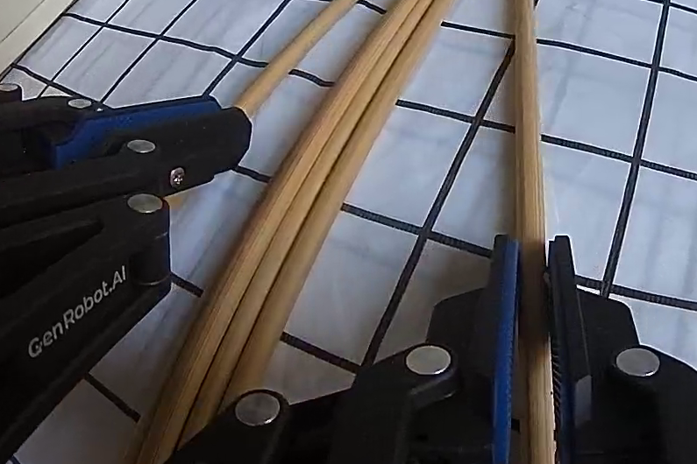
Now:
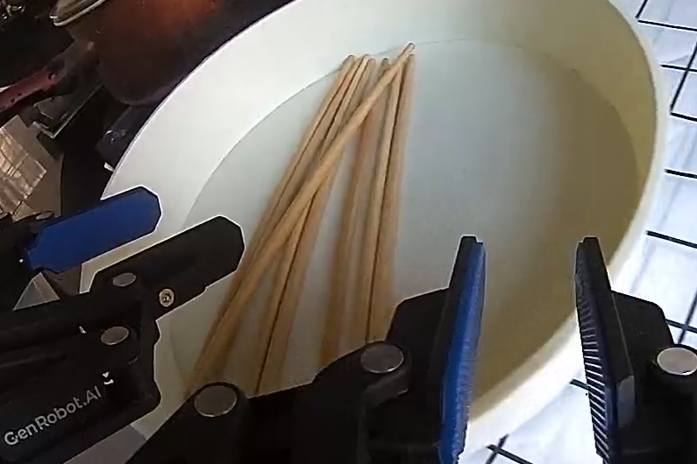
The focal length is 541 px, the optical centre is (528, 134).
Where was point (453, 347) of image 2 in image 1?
on the gripper
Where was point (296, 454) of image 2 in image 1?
on the gripper
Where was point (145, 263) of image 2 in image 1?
on the gripper
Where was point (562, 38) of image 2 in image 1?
out of view
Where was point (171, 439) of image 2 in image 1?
on the gripper
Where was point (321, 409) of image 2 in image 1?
on the gripper
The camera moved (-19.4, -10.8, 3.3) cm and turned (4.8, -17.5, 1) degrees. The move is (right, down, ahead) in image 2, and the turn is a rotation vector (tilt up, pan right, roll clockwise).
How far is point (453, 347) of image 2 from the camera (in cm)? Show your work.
Same point in image 1: it moves with the camera, so can't triangulate
Depth ~ 8.2 cm
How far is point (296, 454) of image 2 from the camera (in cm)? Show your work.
Same point in image 1: it moves with the camera, so can't triangulate
Depth ~ 5.5 cm
